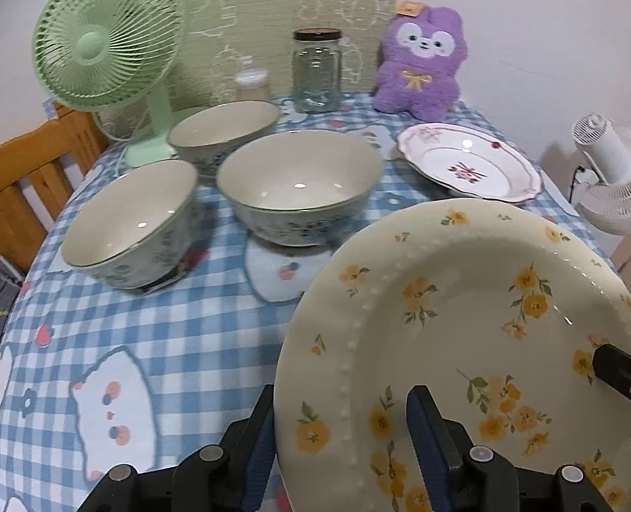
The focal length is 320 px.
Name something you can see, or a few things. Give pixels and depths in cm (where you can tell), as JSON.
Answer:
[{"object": "green desk fan", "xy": [106, 50]}, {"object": "glass jar", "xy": [317, 70]}, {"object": "small container", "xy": [253, 83], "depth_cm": 44.8}, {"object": "blue checked tablecloth", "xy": [144, 340], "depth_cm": 21.9}, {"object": "purple plush toy", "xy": [419, 65], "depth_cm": 41.4}]

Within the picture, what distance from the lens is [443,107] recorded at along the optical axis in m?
0.451

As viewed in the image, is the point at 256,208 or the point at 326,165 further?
the point at 326,165

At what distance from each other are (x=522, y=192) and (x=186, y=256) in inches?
13.88

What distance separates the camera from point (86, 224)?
0.751 feet

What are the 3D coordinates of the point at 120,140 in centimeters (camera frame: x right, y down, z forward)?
(-37.6, -23.7, 50.7)

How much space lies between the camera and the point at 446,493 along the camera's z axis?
0.190 feet

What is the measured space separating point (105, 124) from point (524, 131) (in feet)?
2.984

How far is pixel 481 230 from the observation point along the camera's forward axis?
145 mm

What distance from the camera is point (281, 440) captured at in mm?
90

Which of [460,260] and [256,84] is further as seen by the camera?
[256,84]

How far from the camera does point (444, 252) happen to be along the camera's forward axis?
14.0 centimetres

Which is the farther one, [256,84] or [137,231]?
[256,84]

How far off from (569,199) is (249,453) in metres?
0.775

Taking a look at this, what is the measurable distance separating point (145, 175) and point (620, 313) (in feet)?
1.206

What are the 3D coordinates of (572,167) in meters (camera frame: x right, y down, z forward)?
(0.711, -0.292, 0.671)

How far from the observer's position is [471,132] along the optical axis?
0.380 m

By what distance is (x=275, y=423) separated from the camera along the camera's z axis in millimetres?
94
